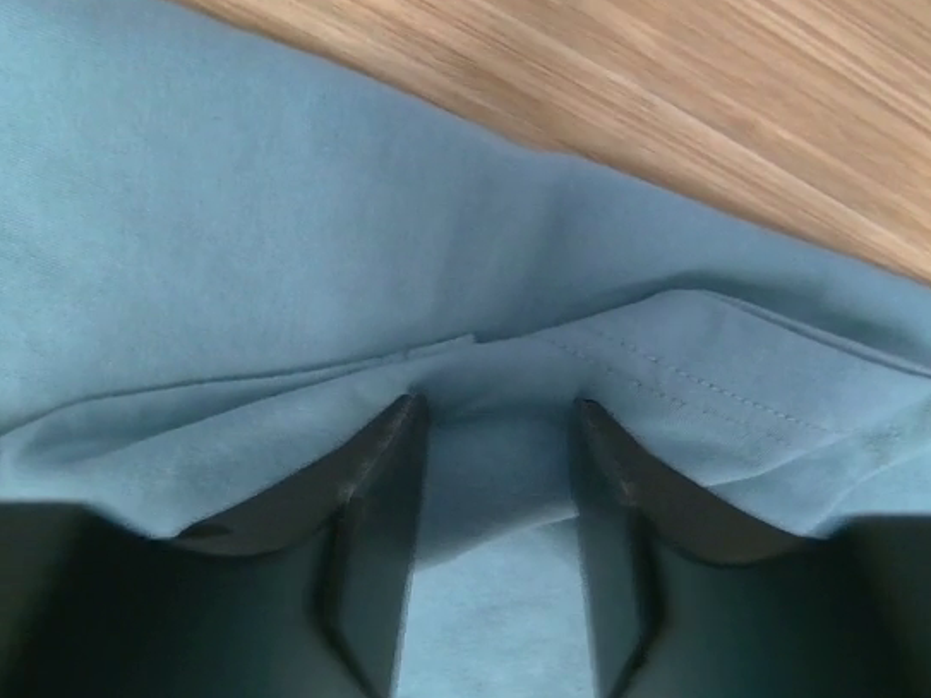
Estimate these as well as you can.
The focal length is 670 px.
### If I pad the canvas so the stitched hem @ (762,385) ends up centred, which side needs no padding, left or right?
left

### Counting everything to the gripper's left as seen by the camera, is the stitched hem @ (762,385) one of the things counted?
no

